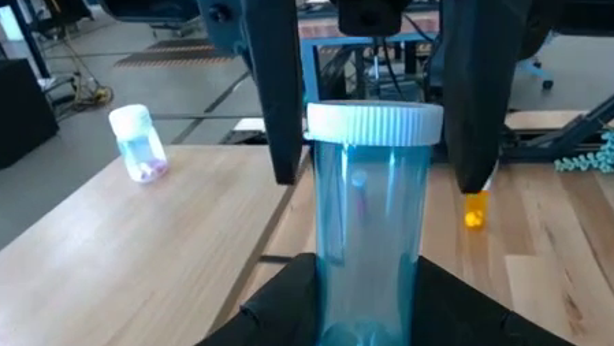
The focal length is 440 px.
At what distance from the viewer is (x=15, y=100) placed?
295.1 centimetres

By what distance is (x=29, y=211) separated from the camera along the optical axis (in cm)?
233.4

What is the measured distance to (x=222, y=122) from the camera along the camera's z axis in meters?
2.956

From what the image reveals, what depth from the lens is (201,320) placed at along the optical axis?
246 mm

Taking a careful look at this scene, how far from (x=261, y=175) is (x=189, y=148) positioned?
0.112m

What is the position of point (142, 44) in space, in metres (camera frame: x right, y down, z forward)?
(-1.803, -1.412, 5.046)

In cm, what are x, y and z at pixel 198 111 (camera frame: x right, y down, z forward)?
(-74.2, -42.1, 312.9)

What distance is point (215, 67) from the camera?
4.006 m

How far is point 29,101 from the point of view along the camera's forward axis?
3.061m

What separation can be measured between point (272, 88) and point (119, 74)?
4479 mm

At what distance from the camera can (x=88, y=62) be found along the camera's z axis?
4.616 metres

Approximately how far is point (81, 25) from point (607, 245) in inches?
249.69

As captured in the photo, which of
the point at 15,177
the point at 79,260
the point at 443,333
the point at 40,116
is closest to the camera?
the point at 443,333

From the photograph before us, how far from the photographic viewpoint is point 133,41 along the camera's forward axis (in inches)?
200.24

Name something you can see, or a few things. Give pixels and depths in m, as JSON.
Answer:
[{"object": "light blue bottle", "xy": [358, 250], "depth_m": 0.090}]

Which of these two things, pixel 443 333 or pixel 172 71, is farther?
pixel 172 71

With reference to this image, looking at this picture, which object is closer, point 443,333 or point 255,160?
point 443,333

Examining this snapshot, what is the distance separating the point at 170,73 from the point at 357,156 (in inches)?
166.35
